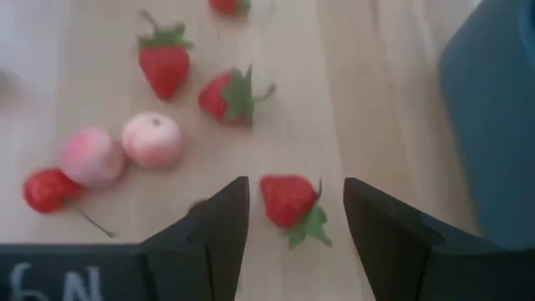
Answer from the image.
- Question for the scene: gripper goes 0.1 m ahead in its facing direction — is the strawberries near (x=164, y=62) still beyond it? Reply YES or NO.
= NO
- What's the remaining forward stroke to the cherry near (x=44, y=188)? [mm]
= 32
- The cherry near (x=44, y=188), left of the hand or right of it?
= left
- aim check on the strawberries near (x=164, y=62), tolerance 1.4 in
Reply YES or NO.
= NO
